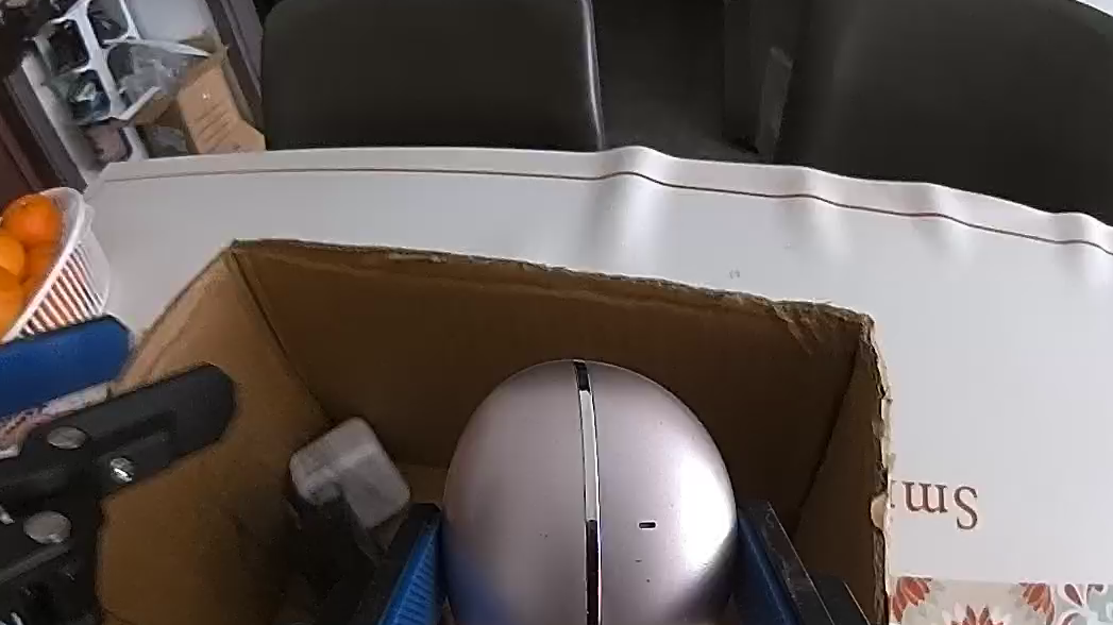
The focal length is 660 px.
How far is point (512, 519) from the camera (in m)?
0.102
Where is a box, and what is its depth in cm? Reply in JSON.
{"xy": [321, 334], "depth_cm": 25.1}
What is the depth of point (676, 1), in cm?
232.0
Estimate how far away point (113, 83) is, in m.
1.334
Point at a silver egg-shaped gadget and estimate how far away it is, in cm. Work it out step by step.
Position in the image: (587, 497)
Edge pixels: (444, 532), (734, 539)
Size in the image = √((734 - 444)² + (539 - 532)²) = 290 px
Physical size ≈ 4.9 cm
Distance from the camera = focal length × physical size / size in the image = 660 × 4.9 / 290 = 11.2 cm
